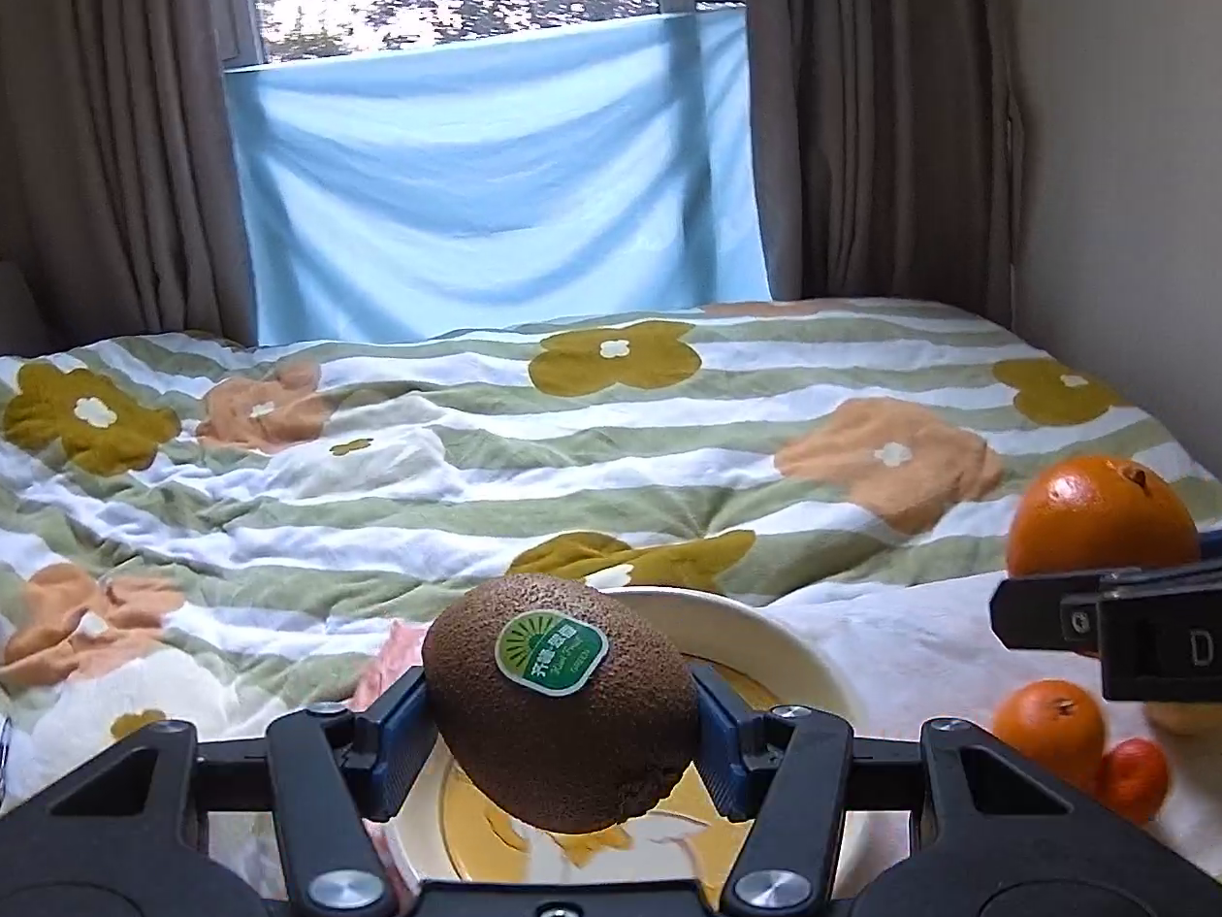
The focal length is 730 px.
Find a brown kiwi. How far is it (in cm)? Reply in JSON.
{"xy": [587, 760], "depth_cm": 11.9}
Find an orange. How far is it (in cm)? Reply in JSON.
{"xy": [1050, 721], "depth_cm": 24.1}
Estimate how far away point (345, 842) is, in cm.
7.1
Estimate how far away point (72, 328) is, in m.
1.307
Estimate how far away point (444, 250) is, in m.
1.479
